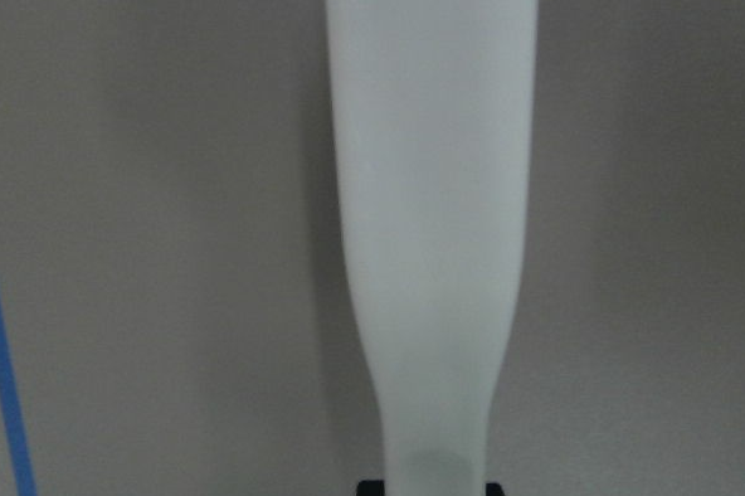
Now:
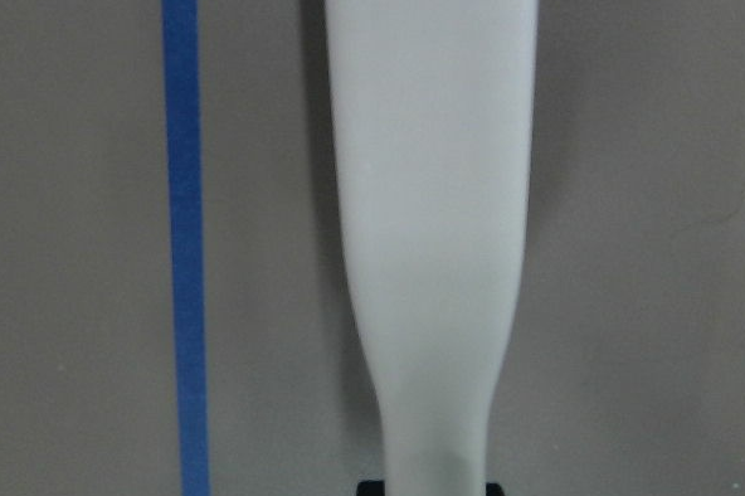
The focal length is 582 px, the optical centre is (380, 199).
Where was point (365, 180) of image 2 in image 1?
moved
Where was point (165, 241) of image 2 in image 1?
out of view
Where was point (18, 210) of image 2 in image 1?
out of view
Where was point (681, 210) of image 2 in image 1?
out of view
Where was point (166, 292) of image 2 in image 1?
out of view
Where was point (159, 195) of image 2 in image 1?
out of view
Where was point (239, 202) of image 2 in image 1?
out of view
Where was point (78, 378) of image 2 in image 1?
out of view
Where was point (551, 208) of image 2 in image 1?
out of view
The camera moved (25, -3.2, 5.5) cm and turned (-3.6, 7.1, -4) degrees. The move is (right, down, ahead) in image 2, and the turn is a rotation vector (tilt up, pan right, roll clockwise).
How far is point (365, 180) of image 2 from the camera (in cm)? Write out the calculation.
Same point in image 1: it moved, so can't triangulate
Estimated depth ≈ 11.5 cm
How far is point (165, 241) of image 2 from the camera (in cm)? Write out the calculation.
Same point in image 1: out of view, so can't triangulate
Estimated depth ≈ 18.3 cm
